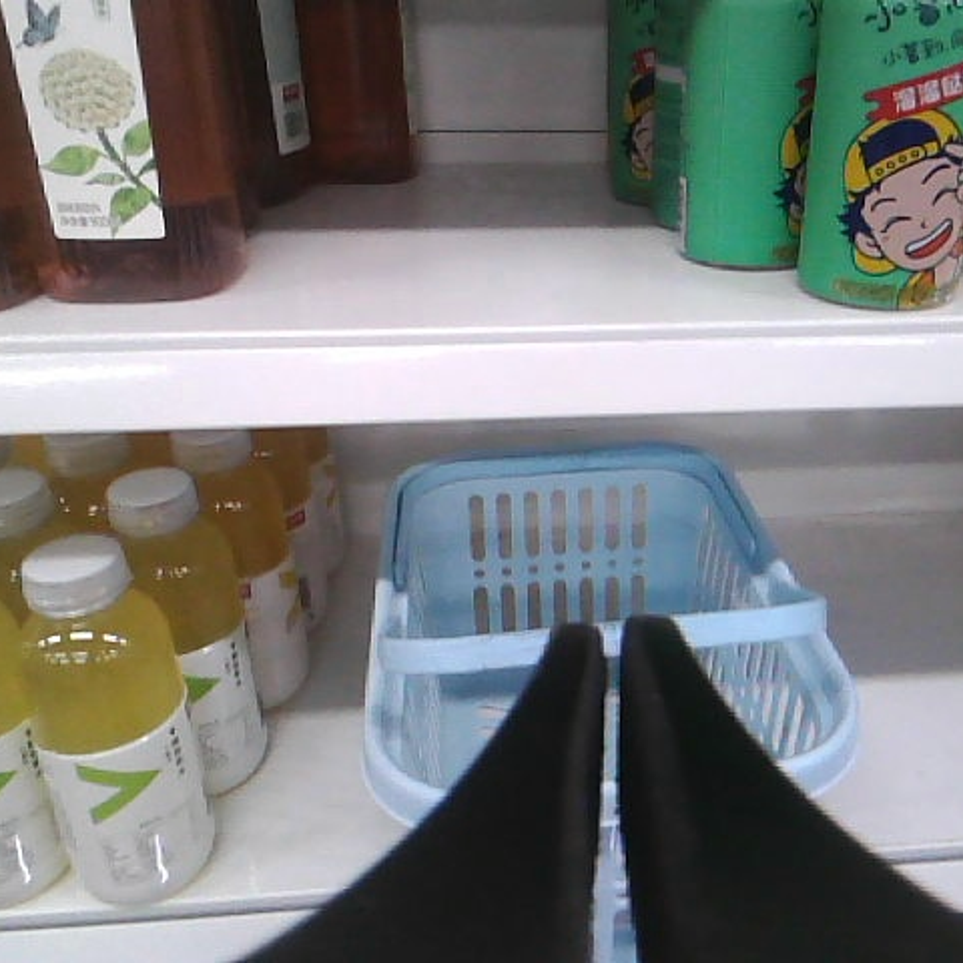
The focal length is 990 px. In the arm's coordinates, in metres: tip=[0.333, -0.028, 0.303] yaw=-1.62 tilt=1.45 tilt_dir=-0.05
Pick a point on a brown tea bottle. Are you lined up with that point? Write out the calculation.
Brown tea bottle: pixel (121, 141)
Spot straight below the gripper: below the image
Error right in the image ≈ -0.174 m
Error up in the image ≈ 0.282 m
Image right, in the arm's axes = (cos(yaw), sin(yaw)) = (cos(-1.62), sin(-1.62)) = (-0.049, -0.999)
Image up, in the arm's axes = (-sin(yaw), cos(yaw)) = (0.999, -0.049)
Move = error right × image right + error up × image up = -0.174 × (-0.049, -0.999) + 0.282 × (0.999, -0.049) = (0.290, 0.160) m
Target = tip + move = (0.333, -0.028) + (0.290, 0.160) = (0.623, 0.132) m
Distance to move = √(0.290² + 0.160²) = 0.331 m
Lined up (within 0.02 m)? 0.331 ≥ 0.02, so no
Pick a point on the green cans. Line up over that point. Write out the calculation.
Green cans: pixel (903, 151)
Spot straight below the gripper: below the image
Error right in the image ≈ 0.111 m
Error up in the image ≈ 0.275 m
Image right, in the arm's axes = (cos(yaw), sin(yaw)) = (cos(-1.62), sin(-1.62)) = (-0.049, -0.999)
Image up, in the arm's axes = (-sin(yaw), cos(yaw)) = (0.999, -0.049)
Move = error right × image right + error up × image up = 0.111 × (-0.049, -0.999) + 0.275 × (0.999, -0.049) = (0.269, -0.124) m
Target = tip + move = (0.333, -0.028) + (0.269, -0.124) = (0.602, -0.152) m
Distance to move = √(0.269² + (-0.124)²) = 0.296 m
Lined up before moving (within 0.02 m)? 0.296 ≥ 0.02, so no
